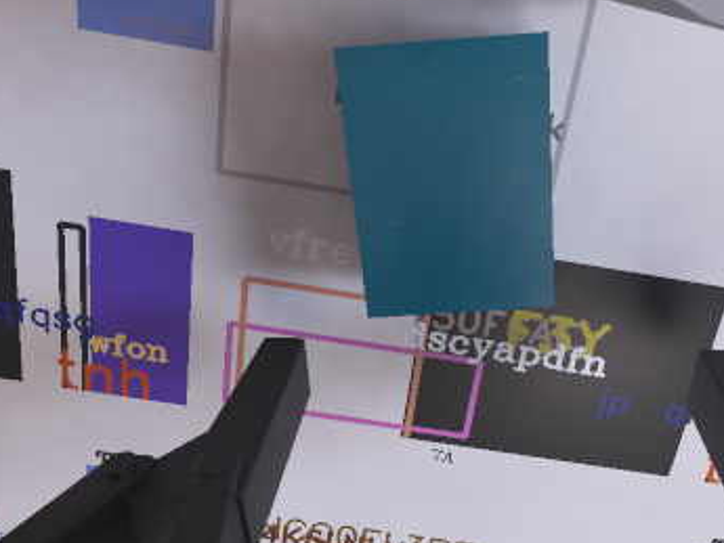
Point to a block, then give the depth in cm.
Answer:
(450, 172), 11.7 cm

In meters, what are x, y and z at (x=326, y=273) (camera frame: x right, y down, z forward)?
(-0.008, 0.000, 0.155)

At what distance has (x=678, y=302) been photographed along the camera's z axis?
14.4 cm

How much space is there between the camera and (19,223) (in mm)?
163

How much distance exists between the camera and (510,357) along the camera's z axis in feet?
0.513

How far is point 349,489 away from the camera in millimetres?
178

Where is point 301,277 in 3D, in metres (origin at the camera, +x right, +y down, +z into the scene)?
(-0.014, 0.001, 0.157)

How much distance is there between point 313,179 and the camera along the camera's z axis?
147mm

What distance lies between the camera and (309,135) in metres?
0.144

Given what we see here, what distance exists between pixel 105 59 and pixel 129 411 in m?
0.092

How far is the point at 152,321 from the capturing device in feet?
0.549

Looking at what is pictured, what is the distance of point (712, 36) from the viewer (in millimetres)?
122
